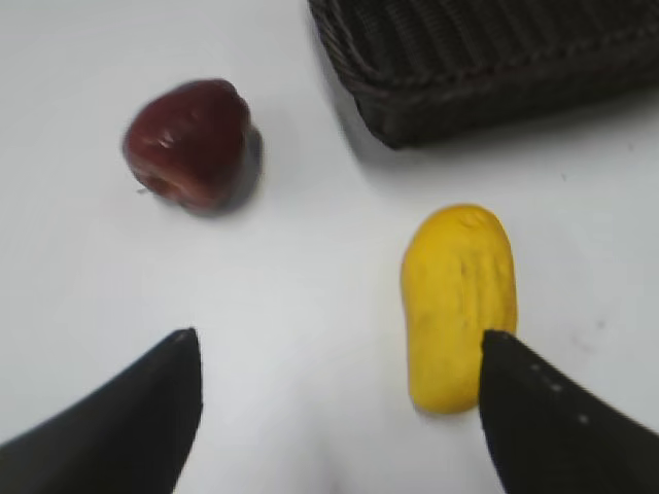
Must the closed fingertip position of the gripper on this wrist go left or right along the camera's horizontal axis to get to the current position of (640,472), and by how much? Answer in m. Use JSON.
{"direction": "right", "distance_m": 0.037}

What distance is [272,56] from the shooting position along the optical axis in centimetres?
38.8

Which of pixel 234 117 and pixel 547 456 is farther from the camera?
pixel 234 117

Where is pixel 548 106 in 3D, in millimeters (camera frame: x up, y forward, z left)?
(84, 339, -143)

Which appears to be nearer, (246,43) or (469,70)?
(469,70)

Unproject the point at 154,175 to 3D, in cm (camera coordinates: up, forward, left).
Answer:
(3.4, 29.6, 10.4)

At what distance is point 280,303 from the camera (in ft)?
1.02

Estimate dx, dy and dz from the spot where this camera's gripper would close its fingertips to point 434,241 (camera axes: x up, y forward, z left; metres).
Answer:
(0.028, 0.157, -0.053)

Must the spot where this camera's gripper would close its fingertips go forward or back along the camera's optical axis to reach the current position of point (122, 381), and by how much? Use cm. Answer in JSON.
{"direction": "back", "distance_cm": 2.8}

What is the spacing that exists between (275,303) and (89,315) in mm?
113

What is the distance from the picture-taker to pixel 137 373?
9.5cm

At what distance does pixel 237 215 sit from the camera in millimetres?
335

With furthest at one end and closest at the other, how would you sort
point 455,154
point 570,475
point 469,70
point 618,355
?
1. point 455,154
2. point 618,355
3. point 469,70
4. point 570,475

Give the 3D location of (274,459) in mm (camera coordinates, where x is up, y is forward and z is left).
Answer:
(-124, 278, 32)

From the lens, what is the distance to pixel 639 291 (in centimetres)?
31.6

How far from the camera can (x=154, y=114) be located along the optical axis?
0.28 metres

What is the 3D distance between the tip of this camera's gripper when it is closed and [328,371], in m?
0.18

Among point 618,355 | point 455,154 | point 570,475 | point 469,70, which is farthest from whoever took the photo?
point 455,154

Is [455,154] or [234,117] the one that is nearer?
[234,117]

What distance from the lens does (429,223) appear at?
0.953ft

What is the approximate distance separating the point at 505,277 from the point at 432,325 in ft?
0.15

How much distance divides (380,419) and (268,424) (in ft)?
0.21

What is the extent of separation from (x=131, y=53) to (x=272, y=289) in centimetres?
22.1

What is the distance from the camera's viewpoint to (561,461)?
3.20 inches

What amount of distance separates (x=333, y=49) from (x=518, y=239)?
6.56 inches

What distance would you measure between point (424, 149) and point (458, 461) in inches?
7.83

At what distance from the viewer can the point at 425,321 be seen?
10.44 inches
